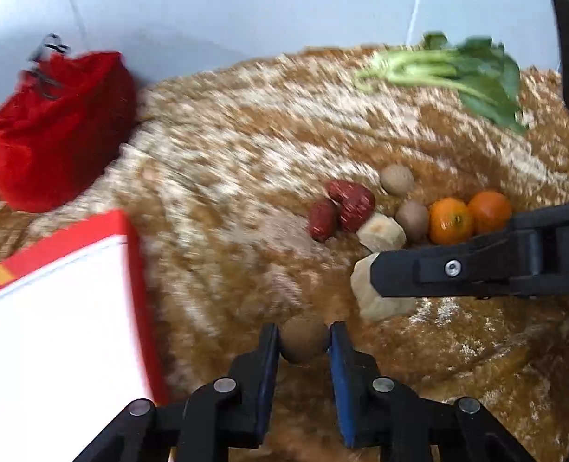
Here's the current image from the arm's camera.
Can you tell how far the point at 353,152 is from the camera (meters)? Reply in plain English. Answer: It's 0.203 m away.
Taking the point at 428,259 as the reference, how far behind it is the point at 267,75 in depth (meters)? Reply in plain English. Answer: The point at 267,75 is farther by 0.187 m.
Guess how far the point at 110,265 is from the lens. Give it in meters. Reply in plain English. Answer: Around 0.161 m.
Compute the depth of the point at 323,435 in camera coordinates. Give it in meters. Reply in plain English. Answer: 0.106 m, roughly.
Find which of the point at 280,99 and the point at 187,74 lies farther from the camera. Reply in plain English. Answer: It would be the point at 187,74.
